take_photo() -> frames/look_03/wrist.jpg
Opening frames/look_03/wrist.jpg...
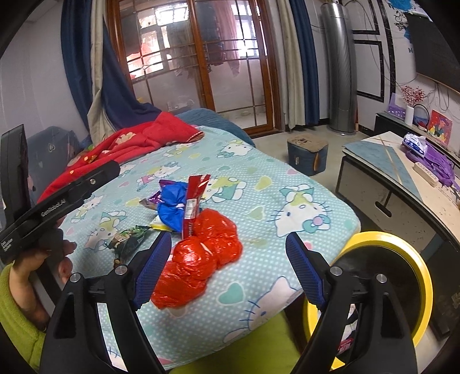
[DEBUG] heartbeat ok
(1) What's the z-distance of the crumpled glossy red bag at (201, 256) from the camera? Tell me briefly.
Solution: I'd estimate 173 millimetres.
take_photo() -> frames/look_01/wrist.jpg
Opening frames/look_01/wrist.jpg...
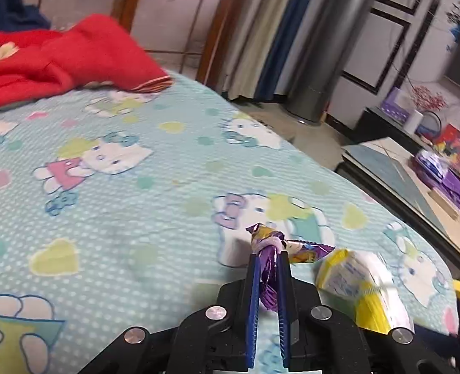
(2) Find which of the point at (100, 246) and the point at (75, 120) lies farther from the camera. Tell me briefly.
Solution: The point at (75, 120) is the farther one.
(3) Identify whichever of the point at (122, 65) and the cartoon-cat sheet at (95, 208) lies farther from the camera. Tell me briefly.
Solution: The point at (122, 65) lies farther out.
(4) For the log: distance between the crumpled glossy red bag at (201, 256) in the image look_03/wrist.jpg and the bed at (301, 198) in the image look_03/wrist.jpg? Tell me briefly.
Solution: roughly 188 millimetres
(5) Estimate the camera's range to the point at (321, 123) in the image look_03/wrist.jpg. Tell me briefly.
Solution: Somewhere near 2099 millimetres.
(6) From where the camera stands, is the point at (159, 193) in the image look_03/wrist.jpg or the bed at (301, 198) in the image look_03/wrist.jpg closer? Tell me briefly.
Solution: The bed at (301, 198) in the image look_03/wrist.jpg, by the look of it.
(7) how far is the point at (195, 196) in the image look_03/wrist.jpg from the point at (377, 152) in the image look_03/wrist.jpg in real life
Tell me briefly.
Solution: Best guess: 896 millimetres.
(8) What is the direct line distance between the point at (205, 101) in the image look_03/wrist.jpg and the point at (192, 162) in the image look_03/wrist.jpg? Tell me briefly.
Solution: Roughly 1525 millimetres in a straight line.
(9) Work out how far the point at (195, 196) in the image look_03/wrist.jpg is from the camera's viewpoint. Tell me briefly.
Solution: 232 millimetres.
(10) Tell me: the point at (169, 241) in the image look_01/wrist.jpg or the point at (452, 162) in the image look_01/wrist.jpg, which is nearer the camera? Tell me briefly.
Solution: The point at (169, 241) in the image look_01/wrist.jpg is closer to the camera.
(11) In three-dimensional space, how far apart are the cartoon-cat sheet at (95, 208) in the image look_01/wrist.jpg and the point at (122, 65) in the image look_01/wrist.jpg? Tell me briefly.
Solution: 263 millimetres
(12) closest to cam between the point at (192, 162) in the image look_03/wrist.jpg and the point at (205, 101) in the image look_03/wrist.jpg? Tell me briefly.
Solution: The point at (192, 162) in the image look_03/wrist.jpg, it seems.
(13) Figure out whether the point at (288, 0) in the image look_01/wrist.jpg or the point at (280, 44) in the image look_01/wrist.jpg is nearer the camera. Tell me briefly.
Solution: It's the point at (288, 0) in the image look_01/wrist.jpg.
